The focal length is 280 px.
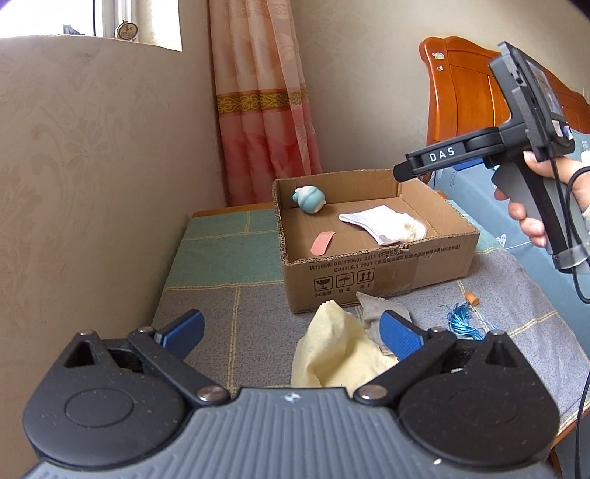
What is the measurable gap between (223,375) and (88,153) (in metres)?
0.28

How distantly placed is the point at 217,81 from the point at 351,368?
85.3 cm

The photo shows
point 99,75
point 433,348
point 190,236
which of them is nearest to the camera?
point 433,348

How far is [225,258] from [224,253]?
0.01 metres

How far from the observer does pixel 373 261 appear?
285 mm

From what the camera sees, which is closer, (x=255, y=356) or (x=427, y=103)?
(x=255, y=356)

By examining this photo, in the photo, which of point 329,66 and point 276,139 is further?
point 329,66

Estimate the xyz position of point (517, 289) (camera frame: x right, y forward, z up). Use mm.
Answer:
(330, 297, -61)

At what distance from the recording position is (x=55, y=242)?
177 mm

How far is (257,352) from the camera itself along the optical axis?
280 mm

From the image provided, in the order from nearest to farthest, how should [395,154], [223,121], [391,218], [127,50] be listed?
[127,50]
[391,218]
[223,121]
[395,154]

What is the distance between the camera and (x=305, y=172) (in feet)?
3.03

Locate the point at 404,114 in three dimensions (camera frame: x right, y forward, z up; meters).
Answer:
(0.556, 1.166, 0.661)

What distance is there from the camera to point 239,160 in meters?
0.86

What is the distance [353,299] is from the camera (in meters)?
0.32

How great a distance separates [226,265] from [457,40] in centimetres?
145.0

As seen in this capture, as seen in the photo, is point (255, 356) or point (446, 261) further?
point (446, 261)

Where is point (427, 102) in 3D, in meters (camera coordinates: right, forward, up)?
(0.681, 1.119, 0.730)

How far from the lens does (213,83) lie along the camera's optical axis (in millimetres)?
756

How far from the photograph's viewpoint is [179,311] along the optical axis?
331mm

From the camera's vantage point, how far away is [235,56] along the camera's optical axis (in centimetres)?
68.6

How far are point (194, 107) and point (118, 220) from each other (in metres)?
0.44

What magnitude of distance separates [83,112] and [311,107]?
43.88 inches
